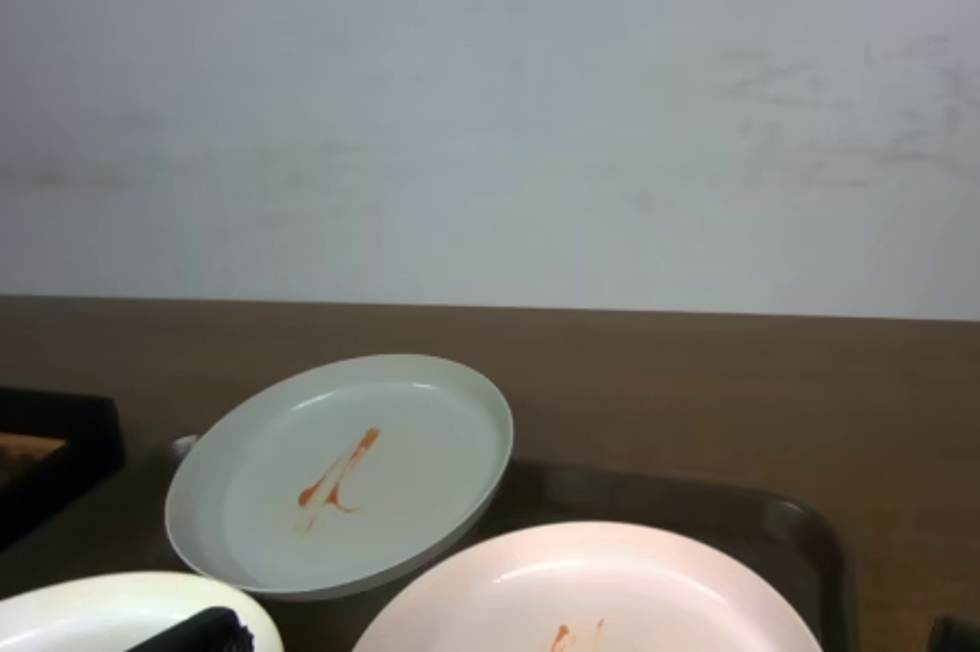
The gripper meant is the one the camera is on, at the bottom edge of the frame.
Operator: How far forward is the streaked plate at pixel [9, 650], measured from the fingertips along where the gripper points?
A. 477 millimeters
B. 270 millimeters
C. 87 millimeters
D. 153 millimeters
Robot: D
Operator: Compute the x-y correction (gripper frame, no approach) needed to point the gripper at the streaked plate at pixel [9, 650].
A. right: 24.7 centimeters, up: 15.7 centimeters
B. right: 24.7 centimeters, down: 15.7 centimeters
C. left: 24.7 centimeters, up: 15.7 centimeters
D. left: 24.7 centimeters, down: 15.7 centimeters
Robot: D
